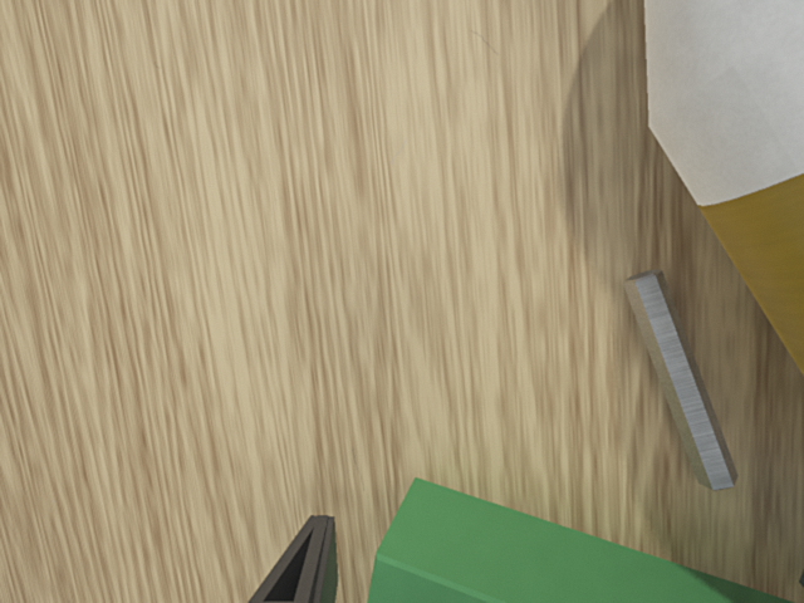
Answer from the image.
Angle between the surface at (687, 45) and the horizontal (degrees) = 68°
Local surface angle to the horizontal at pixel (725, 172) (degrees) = 67°
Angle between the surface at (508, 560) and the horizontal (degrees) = 90°
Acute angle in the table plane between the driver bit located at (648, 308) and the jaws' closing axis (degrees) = 67°
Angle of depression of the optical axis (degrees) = 70°
